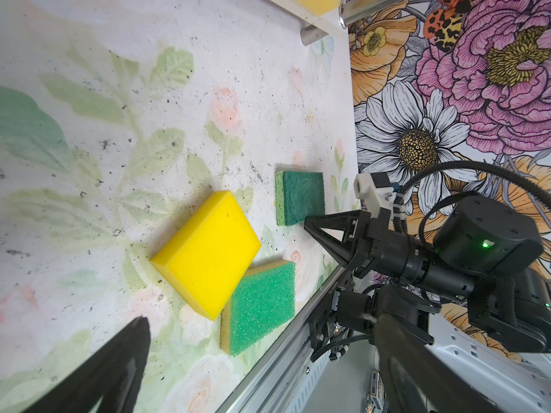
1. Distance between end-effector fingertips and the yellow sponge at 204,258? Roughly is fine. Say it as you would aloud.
One hundred nine millimetres.
